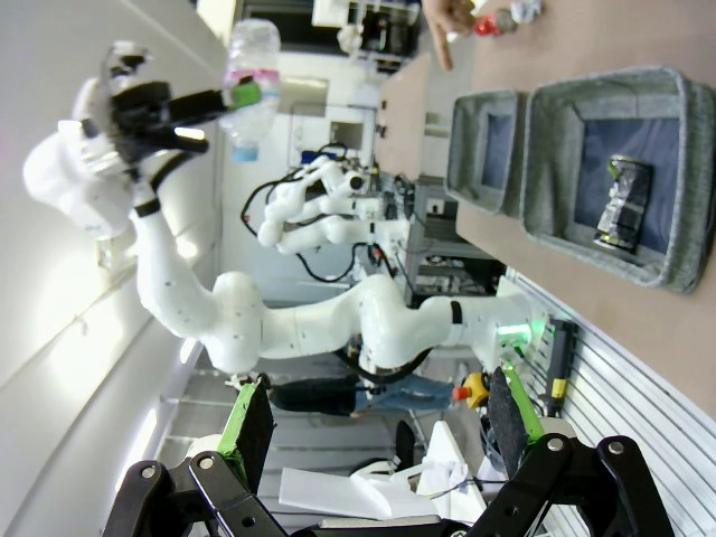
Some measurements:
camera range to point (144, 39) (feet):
8.4
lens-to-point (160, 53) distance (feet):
9.5
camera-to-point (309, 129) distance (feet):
17.3
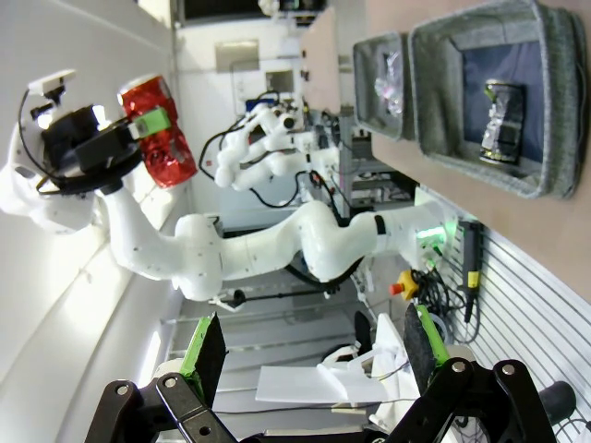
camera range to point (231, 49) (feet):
15.9
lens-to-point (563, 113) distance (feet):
0.8
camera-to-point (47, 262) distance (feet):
5.7
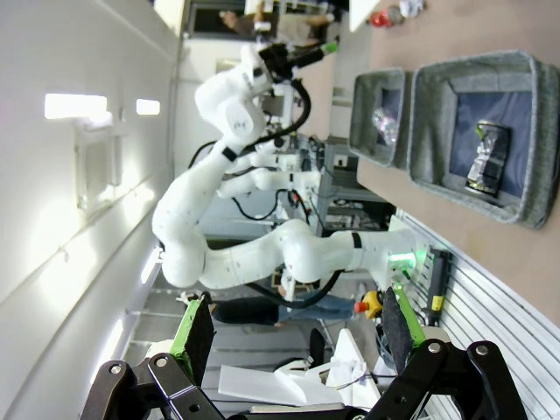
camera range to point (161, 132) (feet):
15.4
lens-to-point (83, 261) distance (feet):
7.8
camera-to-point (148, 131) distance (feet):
13.5
